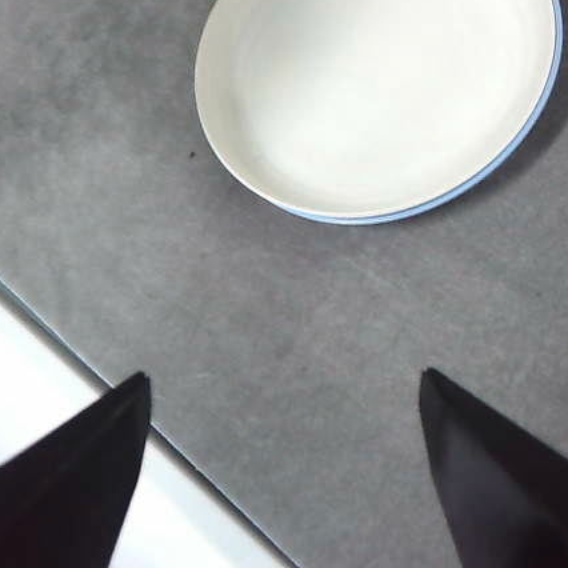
Sliding the white plate at pixel <378, 62> straight sideways out of the frame, which way is the longer trip, left or right?

left

To push the blue plate at pixel <406, 75> off the nearer of the photo's left and right edges, which side of it do I poke, right or left?

left

